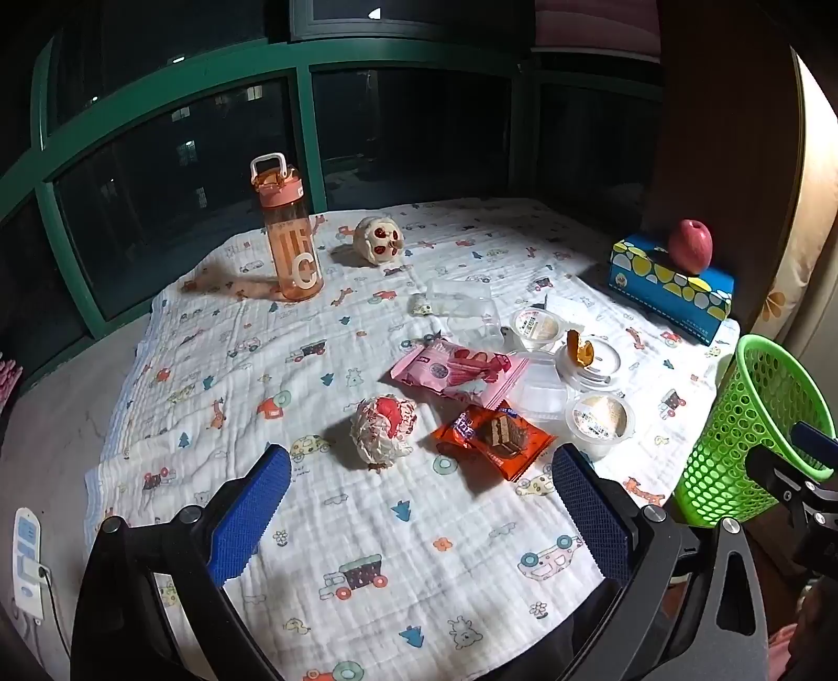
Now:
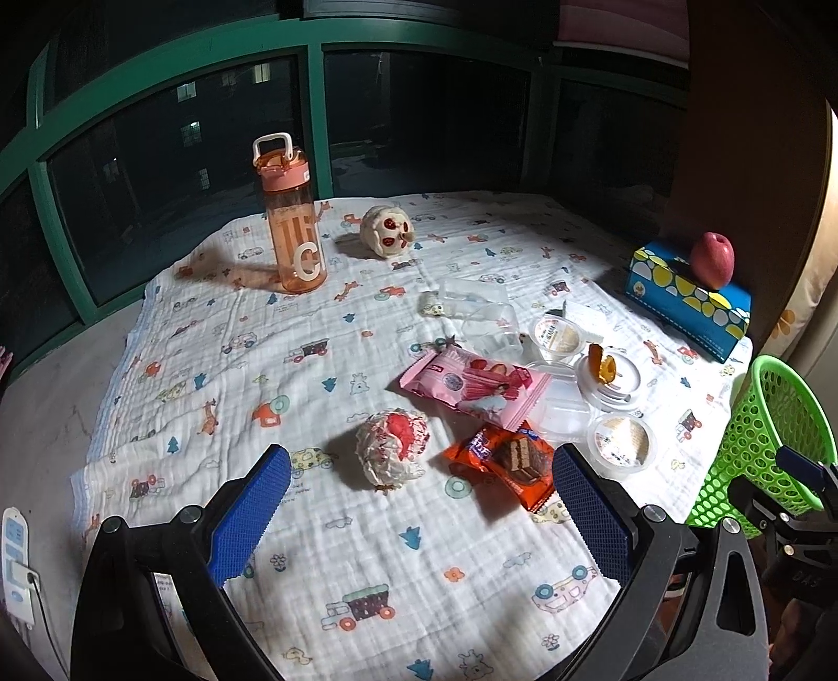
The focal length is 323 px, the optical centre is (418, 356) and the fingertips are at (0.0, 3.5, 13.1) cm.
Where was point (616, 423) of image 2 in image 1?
[594, 401]
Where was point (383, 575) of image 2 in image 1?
[376, 546]
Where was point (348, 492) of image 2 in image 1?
[344, 472]
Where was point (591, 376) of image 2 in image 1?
[570, 361]
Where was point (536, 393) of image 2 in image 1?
[514, 376]
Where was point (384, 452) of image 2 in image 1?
[374, 430]
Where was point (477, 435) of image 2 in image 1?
[461, 416]
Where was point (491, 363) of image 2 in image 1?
[473, 352]
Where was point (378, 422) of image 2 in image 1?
[369, 404]
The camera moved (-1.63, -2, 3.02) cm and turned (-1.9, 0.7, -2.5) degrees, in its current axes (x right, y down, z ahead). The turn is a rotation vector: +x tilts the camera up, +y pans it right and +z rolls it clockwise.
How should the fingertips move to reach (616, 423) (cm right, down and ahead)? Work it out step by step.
Match in image 1: (594, 401)
Lens distortion: too large to triangulate
Depth by eye: about 24.9 cm
Right of the camera: about 18.0 cm
Down from the camera: about 6.1 cm
From the fingertips = (right, down, depth) - fingertips = (18.0, 6.1, 24.9) - (0.0, 3.5, 13.1) = (18.0, 2.6, 11.8) cm
Between the fingers? no
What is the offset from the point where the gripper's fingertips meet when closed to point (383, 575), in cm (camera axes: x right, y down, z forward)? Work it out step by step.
Match in image 1: (376, 546)
Lens distortion: too large to triangulate
Depth by eye: about 19.7 cm
Right of the camera: about -2.5 cm
Down from the camera: about 16.1 cm
From the fingertips = (right, down, depth) - fingertips = (-2.5, 16.1, 19.7) - (0.0, 3.5, 13.1) = (-2.5, 12.6, 6.6) cm
Between the fingers? no
